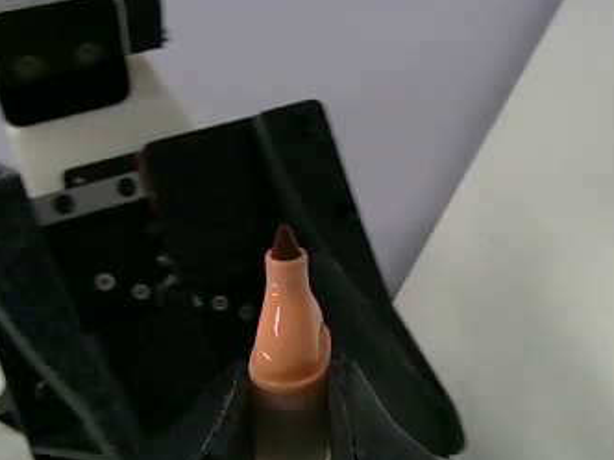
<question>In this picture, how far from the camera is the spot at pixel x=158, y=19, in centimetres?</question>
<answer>23.6</answer>
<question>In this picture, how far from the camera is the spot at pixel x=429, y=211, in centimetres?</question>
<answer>70.4</answer>
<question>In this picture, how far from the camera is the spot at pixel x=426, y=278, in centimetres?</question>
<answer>66.9</answer>
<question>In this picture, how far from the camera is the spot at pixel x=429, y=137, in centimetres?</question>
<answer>67.2</answer>
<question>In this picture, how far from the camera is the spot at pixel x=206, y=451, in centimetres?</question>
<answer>9.8</answer>
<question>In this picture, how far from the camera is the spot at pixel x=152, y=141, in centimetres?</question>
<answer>22.0</answer>
